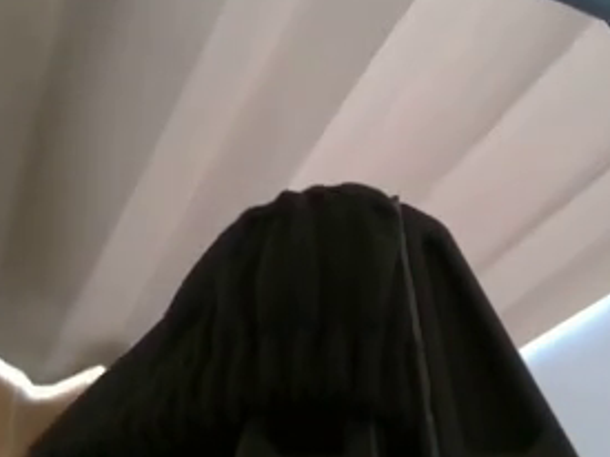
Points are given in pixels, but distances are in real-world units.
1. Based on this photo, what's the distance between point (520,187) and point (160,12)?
Close to 0.514 m.
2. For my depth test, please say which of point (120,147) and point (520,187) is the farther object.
Looks like point (520,187).
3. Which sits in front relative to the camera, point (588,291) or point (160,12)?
It looks like point (160,12) is nearer.
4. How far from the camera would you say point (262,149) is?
Estimated at 0.841 m.
